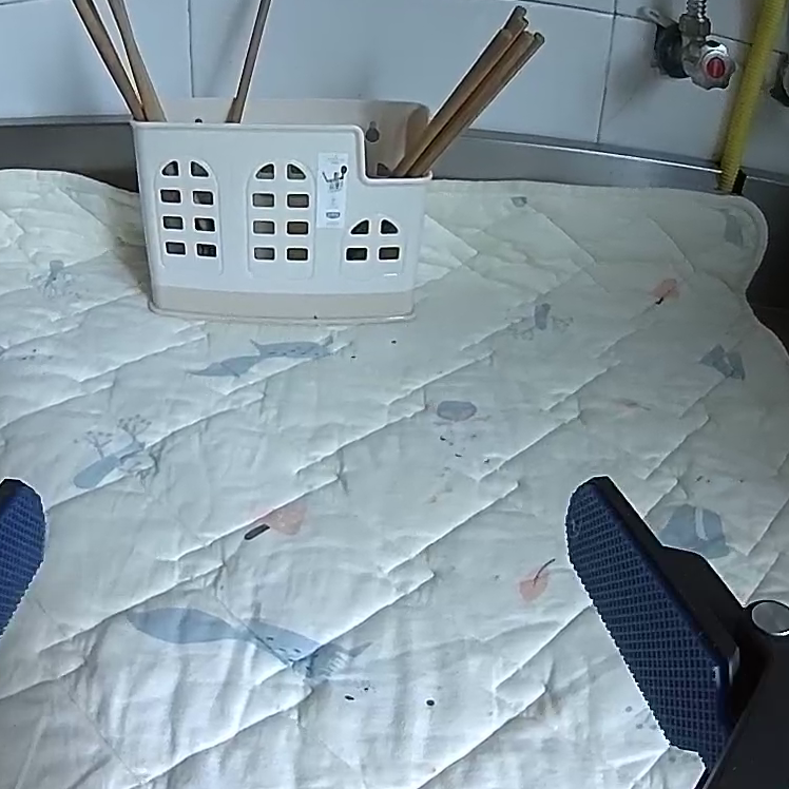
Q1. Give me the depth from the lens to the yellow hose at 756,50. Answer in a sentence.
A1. The z-distance from the camera to the yellow hose at 756,50 is 39.6cm.

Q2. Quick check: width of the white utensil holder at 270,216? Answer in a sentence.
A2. The span of the white utensil holder at 270,216 from edge to edge is 18.8cm.

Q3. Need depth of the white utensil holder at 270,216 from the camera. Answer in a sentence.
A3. The distance between the lens and the white utensil holder at 270,216 is 41.8cm.

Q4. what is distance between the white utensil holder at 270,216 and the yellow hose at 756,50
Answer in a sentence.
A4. The actual distance between the white utensil holder at 270,216 and the yellow hose at 756,50 is close to 41.1cm.

